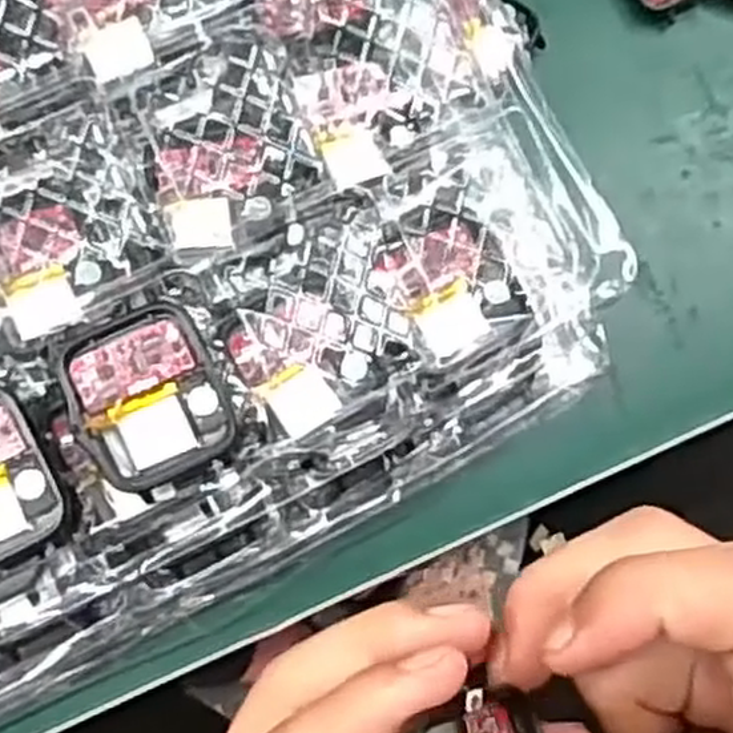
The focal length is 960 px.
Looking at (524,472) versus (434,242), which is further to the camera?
(524,472)

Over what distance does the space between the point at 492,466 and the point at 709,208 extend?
0.403ft

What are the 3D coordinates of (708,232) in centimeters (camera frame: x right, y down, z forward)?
(12.4, -4.8, 35.1)

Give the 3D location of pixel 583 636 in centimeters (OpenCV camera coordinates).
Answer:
(4.1, 5.2, 18.3)

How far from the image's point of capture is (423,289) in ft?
0.86

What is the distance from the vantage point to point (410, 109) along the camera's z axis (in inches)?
10.51

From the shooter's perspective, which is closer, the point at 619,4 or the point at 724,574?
the point at 724,574

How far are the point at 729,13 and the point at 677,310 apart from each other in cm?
11.2

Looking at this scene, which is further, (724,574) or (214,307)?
(214,307)

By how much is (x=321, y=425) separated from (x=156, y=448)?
0.04 meters

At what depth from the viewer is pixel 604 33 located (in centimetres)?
35.2

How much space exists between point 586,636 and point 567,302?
0.11m

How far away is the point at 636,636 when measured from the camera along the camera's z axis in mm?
179

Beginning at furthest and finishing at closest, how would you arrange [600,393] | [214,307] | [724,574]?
1. [600,393]
2. [214,307]
3. [724,574]

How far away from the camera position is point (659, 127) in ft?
1.15

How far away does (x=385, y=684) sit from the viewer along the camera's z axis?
185 millimetres

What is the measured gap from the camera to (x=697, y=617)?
0.17 m

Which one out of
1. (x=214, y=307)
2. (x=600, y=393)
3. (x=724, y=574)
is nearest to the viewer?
(x=724, y=574)

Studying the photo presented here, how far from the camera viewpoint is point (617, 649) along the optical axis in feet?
0.59

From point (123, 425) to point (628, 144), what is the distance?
0.21 metres

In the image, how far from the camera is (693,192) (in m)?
0.35

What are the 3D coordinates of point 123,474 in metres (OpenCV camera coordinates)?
(-0.063, 0.028, 0.246)

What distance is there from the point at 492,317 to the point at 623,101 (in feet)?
0.42
